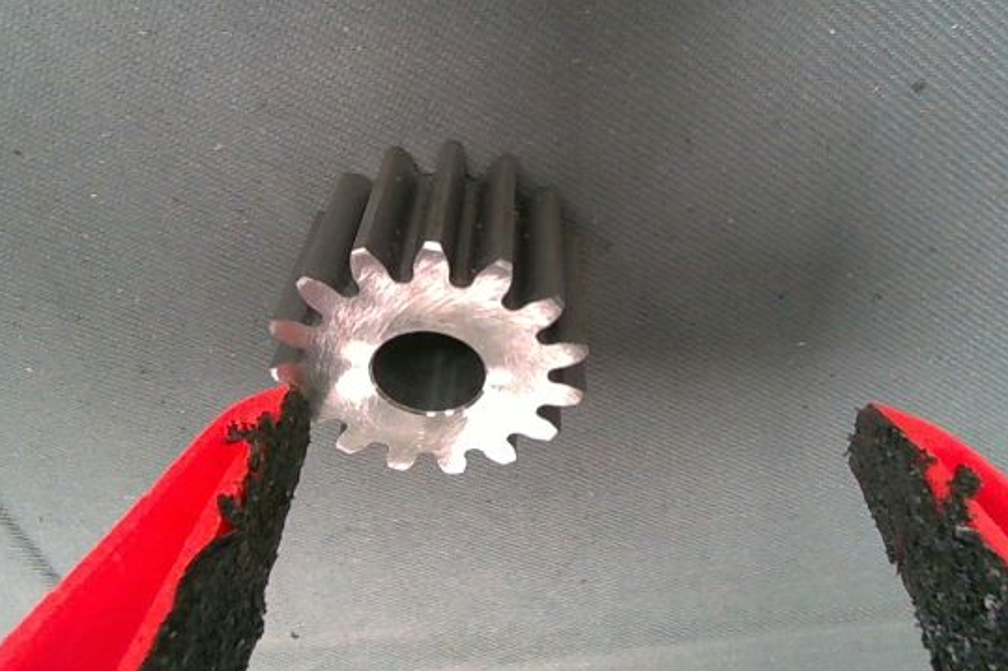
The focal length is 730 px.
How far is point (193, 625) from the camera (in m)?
0.063
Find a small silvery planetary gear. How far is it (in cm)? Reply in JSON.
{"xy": [449, 372], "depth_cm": 9.7}
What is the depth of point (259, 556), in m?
0.077
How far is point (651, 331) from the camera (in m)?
0.123
